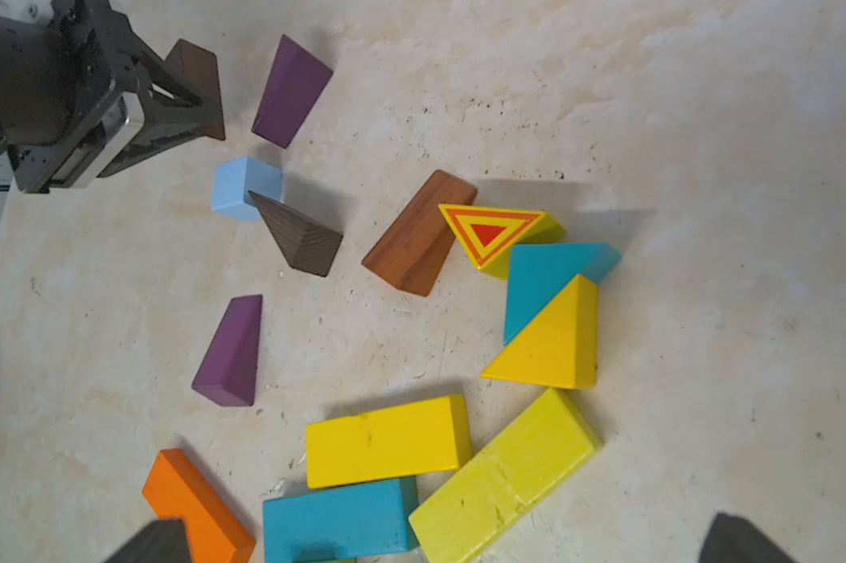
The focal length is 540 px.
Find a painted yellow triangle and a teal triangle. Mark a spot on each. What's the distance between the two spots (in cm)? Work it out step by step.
Painted yellow triangle: pixel (490, 230), depth ≈ 23.7 cm
Teal triangle: pixel (549, 264), depth ≈ 21.9 cm
Difference across the image ≈ 2.6 cm
Depth difference = 23.7 - 21.9 = 1.8 cm
Straight-line distance = √(difference across the image² + depth difference²) = √(2.6² + 1.8²) = 3.2 cm
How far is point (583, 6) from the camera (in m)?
0.27
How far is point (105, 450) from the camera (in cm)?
39.1
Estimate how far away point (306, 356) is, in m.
0.31
